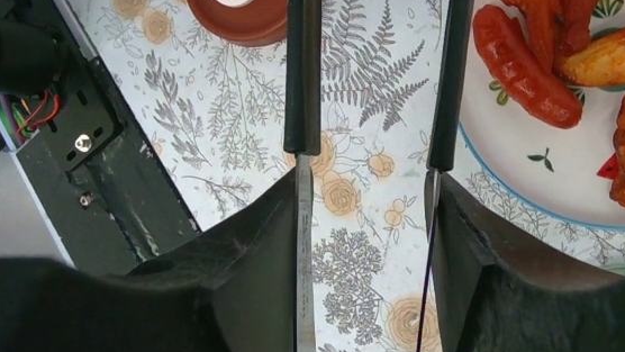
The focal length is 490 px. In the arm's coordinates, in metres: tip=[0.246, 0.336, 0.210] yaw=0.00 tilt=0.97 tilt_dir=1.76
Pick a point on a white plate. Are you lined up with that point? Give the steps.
White plate: at (543, 160)
Spot straight below the gripper: (446, 162)
Offset right in the image ≈ 0.065 m
Offset up in the image ≈ 0.001 m
Image right, in the arm's axes = (cos(yaw), sin(yaw)) = (cos(0.00), sin(0.00)) = (1.000, 0.000)
Image up, in the arm's axes = (-sin(yaw), cos(yaw)) = (0.000, 1.000)
Move = offset right · image right + offset up · image up = 0.065 · (1.000, 0.000) + 0.001 · (0.000, 1.000) = (0.065, 0.001) m
Goal = tip + move = (0.246, 0.336) + (0.065, 0.001) = (0.311, 0.337) m
Length of the move = √(0.065² + 0.001²) = 0.065 m
Lined up (within 0.02 m)? 0.065 ≥ 0.02, so no
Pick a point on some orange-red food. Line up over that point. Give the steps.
Orange-red food: at (540, 92)
Spot straight below the gripper: (446, 162)
Offset right in the image ≈ 0.062 m
Offset up in the image ≈ 0.043 m
Image right, in the arm's axes = (cos(yaw), sin(yaw)) = (cos(0.00), sin(0.00)) = (1.000, 0.000)
Image up, in the arm's axes = (-sin(yaw), cos(yaw)) = (0.000, 1.000)
Move = offset right · image right + offset up · image up = 0.062 · (1.000, 0.000) + 0.043 · (0.000, 1.000) = (0.062, 0.043) m
Goal = tip + move = (0.246, 0.336) + (0.062, 0.043) = (0.308, 0.379) m
Length of the move = √(0.062² + 0.043²) = 0.075 m
Already lined up (within 0.02 m)? 0.075 ≥ 0.02, so no
